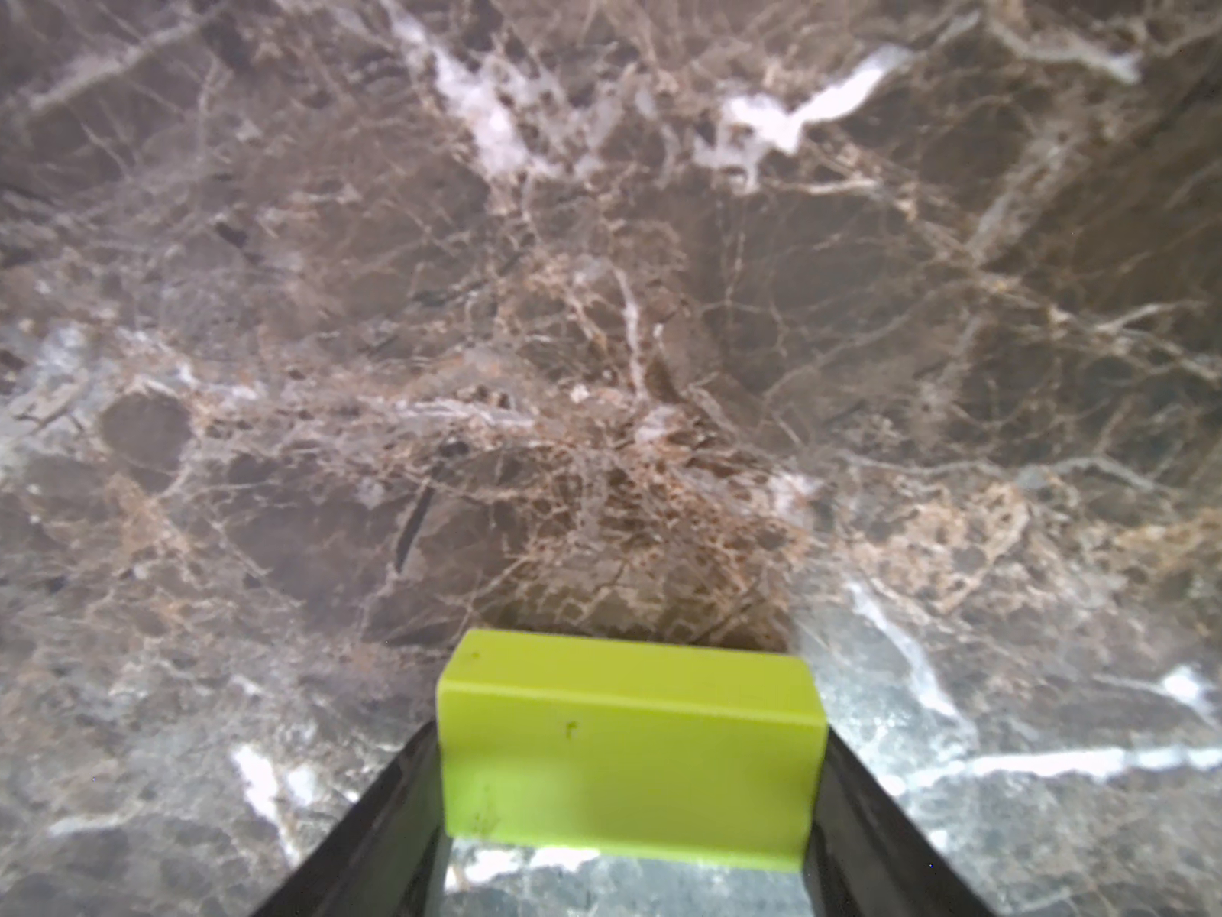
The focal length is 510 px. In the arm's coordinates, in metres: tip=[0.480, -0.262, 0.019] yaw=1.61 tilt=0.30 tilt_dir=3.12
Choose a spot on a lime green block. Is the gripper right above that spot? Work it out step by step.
Lime green block: pixel (625, 760)
Where the gripper would land: (627, 749)
Offset right in the picture ≈ -0.001 m
Offset up in the picture ≈ 0.008 m, ignoring height (the point only appears below the landing spot because of the viewpoint)
Picture right, in the arm's axes = (cos(yaw), sin(yaw)) = (cos(1.61), sin(1.61)) = (-0.039, 0.999)
Picture up, in the arm's axes = (-sin(yaw), cos(yaw)) = (-0.999, -0.039)
Move = offset right × picture right + offset up × picture up = -0.001 × (-0.039, 0.999) + 0.008 × (-0.999, -0.039) = (-0.008, -0.001) m
Goal = tip + move = (0.480, -0.262) + (-0.008, -0.001) = (0.472, -0.263) m
Distance to move = √((-0.008)² + (-0.001)²) = 0.008 m
Lined up (within 0.02 m)? 0.008 < 0.02, so yes
